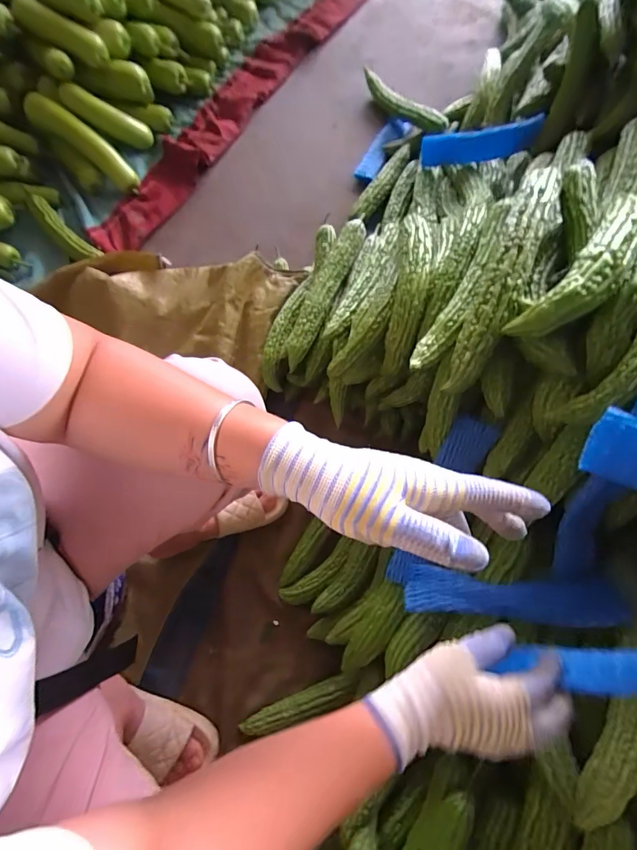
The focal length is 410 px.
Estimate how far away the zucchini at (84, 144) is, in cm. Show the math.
Edge pixels: (24, 98), (140, 184)
Actual size ≈ 33.5 cm
Size in the image = √((140 - 24)² + (184 - 98)²) = 144 px
Distance = focal length · actual size / size in the image = 410 · 33.5 / 144 = 95.4 cm
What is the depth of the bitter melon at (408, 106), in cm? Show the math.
Edge pixels: (365, 78), (448, 127)
Actual size ≈ 24.4 cm
Size in the image = √((448 - 365)² + (127 - 78)²) = 96 px
Distance = focal length · actual size / size in the image = 410 · 24.4 / 96 = 104.2 cm
